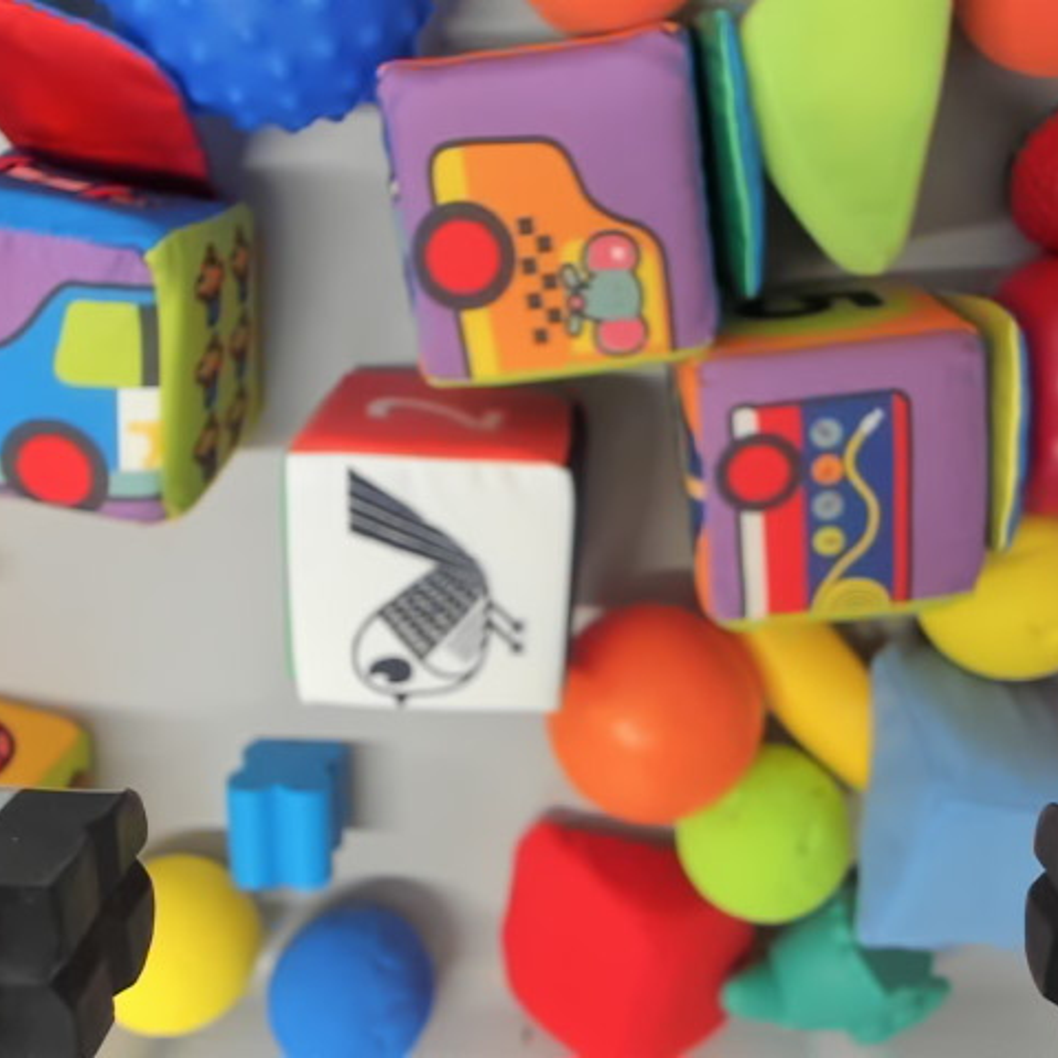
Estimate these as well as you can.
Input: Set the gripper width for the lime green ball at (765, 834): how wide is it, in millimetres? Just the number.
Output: 60
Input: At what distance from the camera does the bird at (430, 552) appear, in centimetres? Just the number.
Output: 30.8
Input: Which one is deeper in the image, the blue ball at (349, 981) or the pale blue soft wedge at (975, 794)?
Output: blue ball
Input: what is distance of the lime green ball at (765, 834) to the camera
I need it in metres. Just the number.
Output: 0.373
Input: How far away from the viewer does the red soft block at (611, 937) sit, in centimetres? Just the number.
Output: 39.4
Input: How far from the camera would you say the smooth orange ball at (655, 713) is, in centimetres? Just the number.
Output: 34.4
